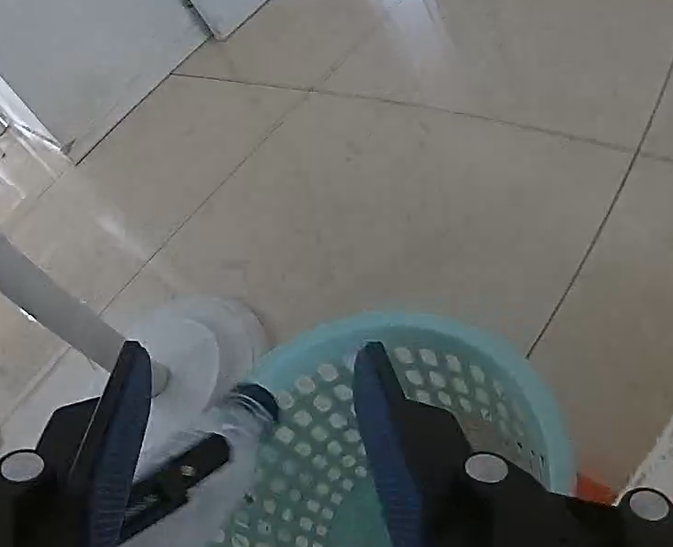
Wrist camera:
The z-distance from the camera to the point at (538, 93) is 1.006 m.
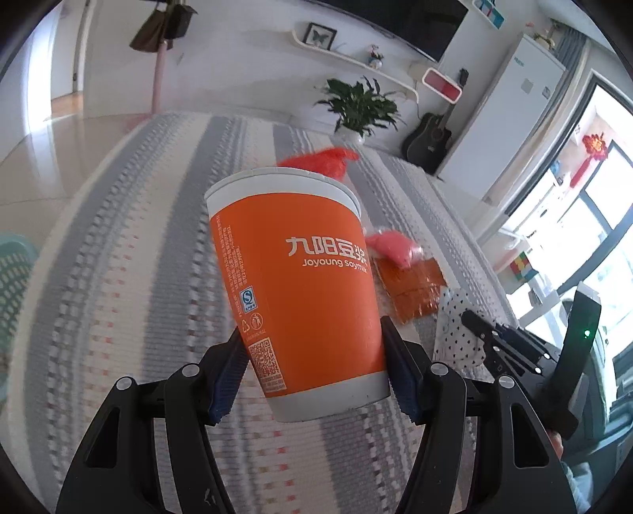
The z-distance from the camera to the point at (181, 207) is 0.215 m.
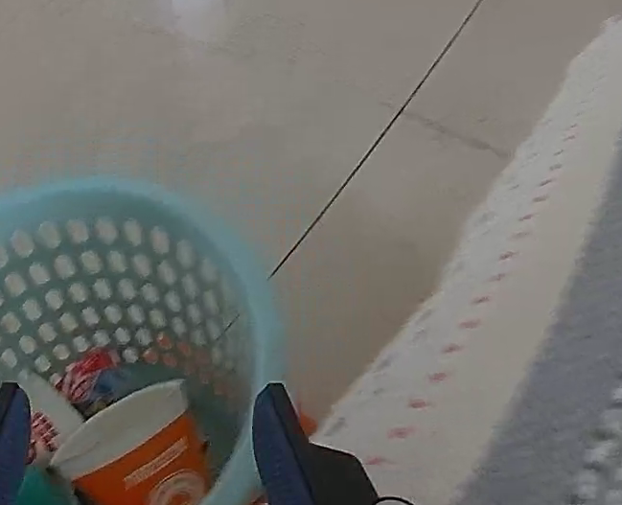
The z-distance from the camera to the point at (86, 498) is 0.354 m.
